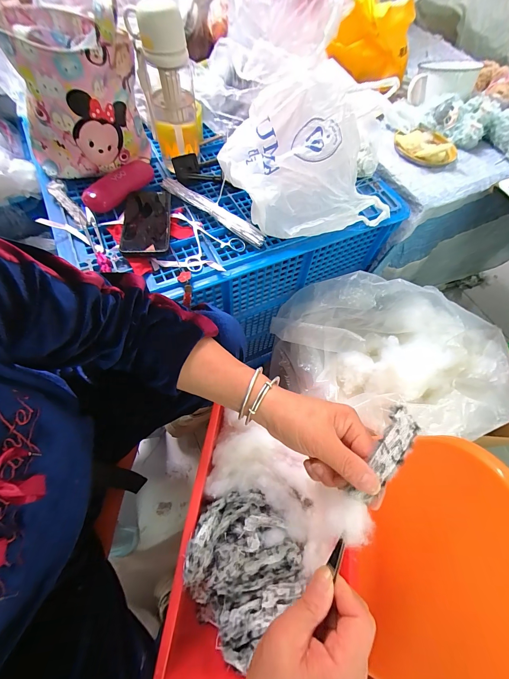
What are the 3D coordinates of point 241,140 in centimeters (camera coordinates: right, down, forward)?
(-2.3, -35.6, 49.4)

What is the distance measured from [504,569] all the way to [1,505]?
1.602 ft

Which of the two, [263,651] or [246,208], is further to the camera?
[246,208]

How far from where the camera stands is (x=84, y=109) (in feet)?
1.426

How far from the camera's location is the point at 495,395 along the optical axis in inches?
20.62

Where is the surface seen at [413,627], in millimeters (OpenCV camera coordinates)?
(199, 360, 346)

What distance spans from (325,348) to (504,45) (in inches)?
54.65

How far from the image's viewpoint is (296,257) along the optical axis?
52.6 centimetres

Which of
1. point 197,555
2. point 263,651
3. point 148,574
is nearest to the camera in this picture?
point 263,651

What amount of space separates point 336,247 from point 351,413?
39.8cm

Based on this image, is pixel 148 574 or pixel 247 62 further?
pixel 148 574

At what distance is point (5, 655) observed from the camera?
26.3 centimetres

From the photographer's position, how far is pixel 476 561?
12.07 inches

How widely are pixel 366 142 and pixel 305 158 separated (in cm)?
22.9

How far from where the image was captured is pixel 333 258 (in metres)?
0.599

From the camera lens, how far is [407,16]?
2.099 ft

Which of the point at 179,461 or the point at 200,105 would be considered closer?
the point at 200,105

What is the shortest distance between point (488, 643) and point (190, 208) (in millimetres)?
706

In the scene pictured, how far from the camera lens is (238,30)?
0.501 m

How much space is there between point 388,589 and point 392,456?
0.293 m

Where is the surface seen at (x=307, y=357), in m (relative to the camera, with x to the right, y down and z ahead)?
(0.112, 0.039, 0.586)

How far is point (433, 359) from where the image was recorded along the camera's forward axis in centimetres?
55.8

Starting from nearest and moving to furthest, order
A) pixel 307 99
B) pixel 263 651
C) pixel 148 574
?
pixel 263 651 → pixel 307 99 → pixel 148 574
